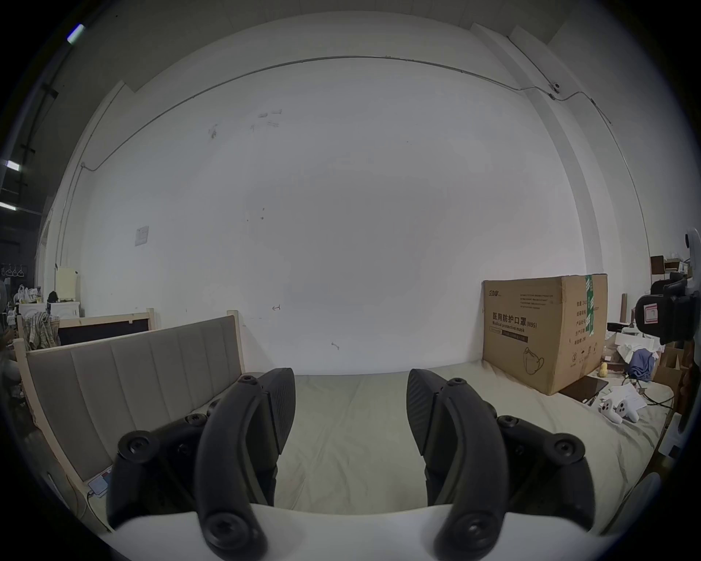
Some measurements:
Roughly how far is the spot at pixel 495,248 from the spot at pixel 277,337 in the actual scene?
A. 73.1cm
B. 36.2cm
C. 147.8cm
C. 147.8cm
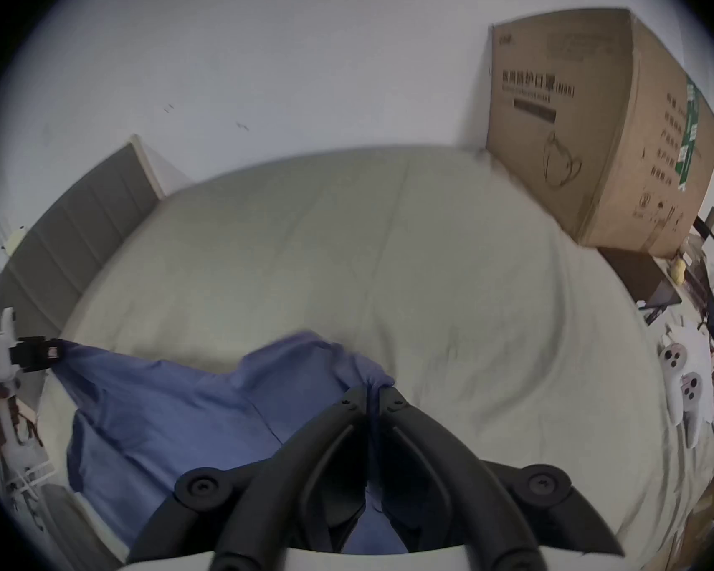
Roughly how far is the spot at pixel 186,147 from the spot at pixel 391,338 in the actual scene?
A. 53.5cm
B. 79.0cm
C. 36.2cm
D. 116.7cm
D. 116.7cm
